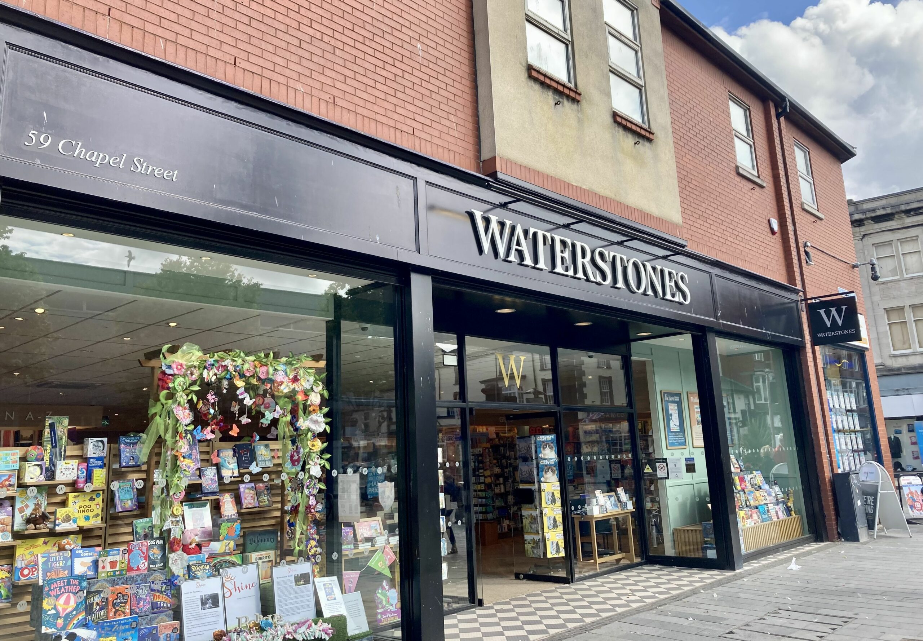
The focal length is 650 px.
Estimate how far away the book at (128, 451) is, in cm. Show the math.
Edges: (130, 434), (130, 467)
Actual size ≈ 20.4 cm
Size in pixels = 467 - 434 = 33 px
Distance = focal length * actual size / size in pixels = 650 * 20.4 / 33 = 401.8 cm
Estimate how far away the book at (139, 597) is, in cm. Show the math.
Edges: (140, 583), (141, 615)
Actual size ≈ 19.6 cm
Size in pixels = sqrt((141 - 140)^2 + (615 - 583)^2) = 32 px
Distance = focal length * actual size / size in pixels = 650 * 19.6 / 32 = 398.1 cm
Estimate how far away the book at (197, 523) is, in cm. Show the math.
Edges: (197, 500), (197, 541)
Actual size ≈ 26.7 cm
Size in pixels = 541 - 500 = 41 px
Distance = focal length * actual size / size in pixels = 650 * 26.7 / 41 = 423.3 cm
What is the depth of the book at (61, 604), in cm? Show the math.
Edges: (63, 577), (63, 631)
Actual size ≈ 30.2 cm
Size in pixels = 631 - 577 = 54 px
Distance = focal length * actual size / size in pixels = 650 * 30.2 / 54 = 363.5 cm
